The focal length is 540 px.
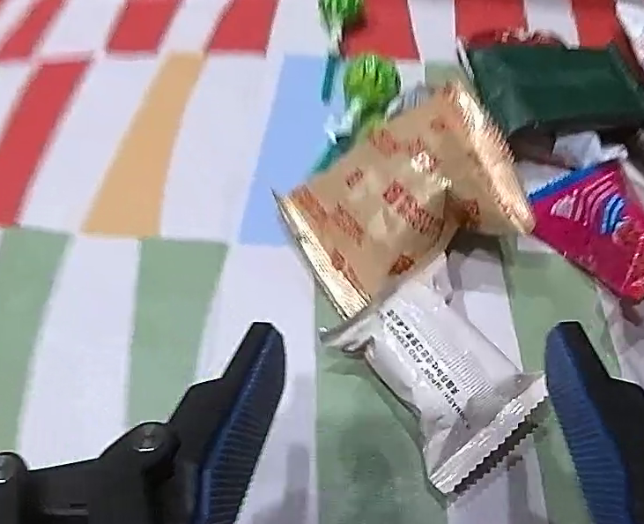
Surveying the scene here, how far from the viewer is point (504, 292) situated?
191 millimetres

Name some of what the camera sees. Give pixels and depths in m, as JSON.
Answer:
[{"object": "white wrapped bar", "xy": [450, 370], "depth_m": 0.151}]

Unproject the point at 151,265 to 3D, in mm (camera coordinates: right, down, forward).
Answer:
(-66, 3, 202)

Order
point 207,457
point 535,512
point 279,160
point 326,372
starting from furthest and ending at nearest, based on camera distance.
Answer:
point 279,160 → point 326,372 → point 535,512 → point 207,457

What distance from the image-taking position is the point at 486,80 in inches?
8.20

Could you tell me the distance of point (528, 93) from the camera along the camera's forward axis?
204 millimetres

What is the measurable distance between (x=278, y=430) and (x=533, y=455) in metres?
0.082

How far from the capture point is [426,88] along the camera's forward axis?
0.246 metres

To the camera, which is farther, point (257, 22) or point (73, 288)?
point (257, 22)

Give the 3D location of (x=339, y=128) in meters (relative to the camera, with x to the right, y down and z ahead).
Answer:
(0.007, -0.055, 0.221)

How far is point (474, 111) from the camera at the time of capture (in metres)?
0.185

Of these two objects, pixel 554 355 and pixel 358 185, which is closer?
pixel 554 355

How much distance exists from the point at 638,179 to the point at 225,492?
0.222 metres

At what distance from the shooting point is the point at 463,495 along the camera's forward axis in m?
0.155

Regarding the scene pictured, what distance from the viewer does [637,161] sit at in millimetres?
216

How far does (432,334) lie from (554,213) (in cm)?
7.9

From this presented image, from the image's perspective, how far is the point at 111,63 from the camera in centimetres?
26.4
